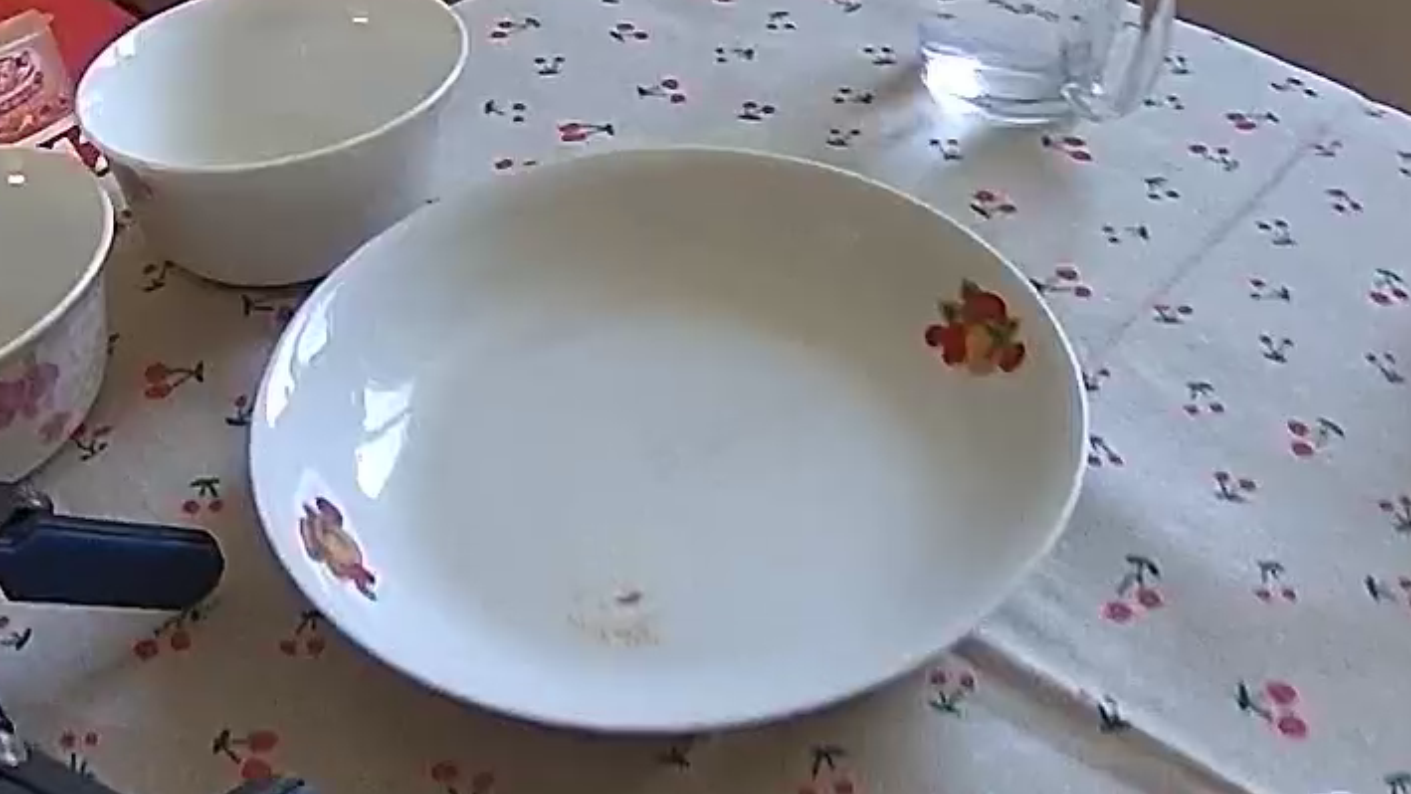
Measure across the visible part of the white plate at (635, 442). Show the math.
Actual size ~ 17.9 cm
Edges: (251, 440), (1085, 440)
Size in the image = 1085 - 251 = 834 px
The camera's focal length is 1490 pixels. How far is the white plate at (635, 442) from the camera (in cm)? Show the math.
Distance = focal length * actual size / size in the image = 1490 * 17.9 / 834 = 32.0 cm
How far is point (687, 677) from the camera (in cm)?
29.5
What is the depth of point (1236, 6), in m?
1.194
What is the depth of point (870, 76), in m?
0.483
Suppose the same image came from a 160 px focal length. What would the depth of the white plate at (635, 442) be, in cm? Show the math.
Distance = focal length * actual size / size in the image = 160 * 17.9 / 834 = 3.4 cm
